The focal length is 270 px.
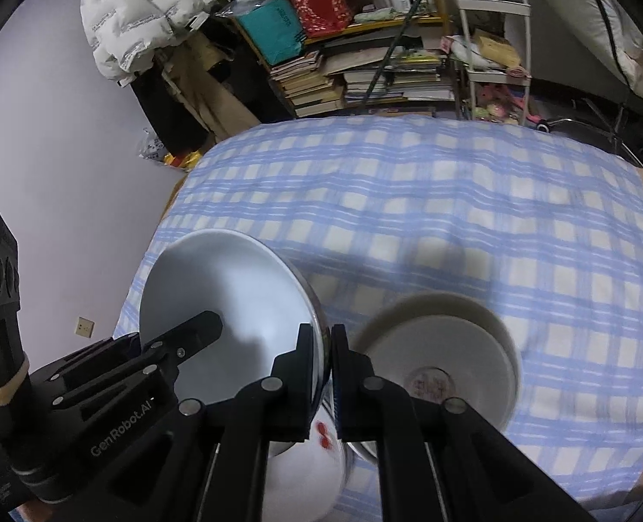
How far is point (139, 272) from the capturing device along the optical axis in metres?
0.46

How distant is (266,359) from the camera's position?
149mm

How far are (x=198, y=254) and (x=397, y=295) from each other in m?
0.17

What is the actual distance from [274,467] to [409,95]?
1086 millimetres

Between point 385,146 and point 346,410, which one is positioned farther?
point 385,146

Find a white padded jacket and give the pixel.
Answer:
[135,17]

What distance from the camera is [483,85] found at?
0.70 m

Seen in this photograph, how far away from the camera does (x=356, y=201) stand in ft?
0.98

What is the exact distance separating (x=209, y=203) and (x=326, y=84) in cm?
72.6

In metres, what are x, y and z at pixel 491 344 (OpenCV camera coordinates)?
(0.110, 0.054, 0.140)

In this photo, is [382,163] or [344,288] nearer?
[344,288]

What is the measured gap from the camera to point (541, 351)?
160mm

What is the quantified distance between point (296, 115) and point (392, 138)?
85.5 cm

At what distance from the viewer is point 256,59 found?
2.715ft

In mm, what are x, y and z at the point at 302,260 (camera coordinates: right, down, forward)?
(-21, 0, 286)

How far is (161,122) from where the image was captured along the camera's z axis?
82.2 centimetres

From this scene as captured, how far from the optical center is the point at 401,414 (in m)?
0.06

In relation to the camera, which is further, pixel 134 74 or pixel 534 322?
pixel 134 74
